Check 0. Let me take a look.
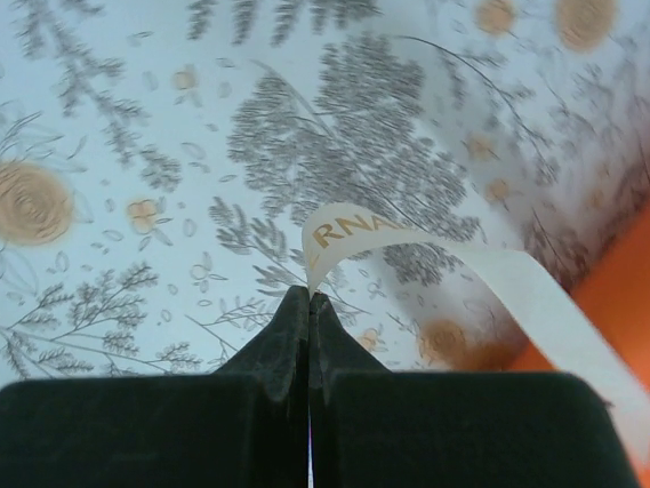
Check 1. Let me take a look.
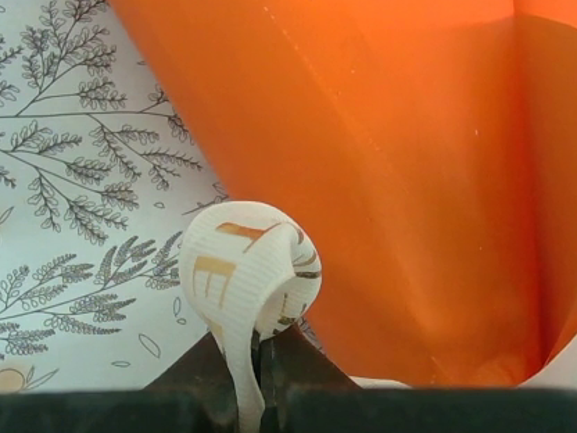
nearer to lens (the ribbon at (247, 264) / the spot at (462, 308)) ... ribbon at (247, 264)
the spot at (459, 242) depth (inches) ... 7.4
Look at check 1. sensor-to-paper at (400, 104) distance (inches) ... 6.7
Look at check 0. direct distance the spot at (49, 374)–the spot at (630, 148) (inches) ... 14.1
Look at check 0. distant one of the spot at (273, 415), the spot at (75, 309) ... spot at (75, 309)
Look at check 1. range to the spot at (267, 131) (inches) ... 7.0
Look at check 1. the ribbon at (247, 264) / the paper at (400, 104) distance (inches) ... 3.6
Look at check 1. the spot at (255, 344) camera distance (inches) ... 4.0
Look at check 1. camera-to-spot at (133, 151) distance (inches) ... 8.8
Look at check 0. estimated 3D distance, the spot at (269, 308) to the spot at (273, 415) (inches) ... 8.1
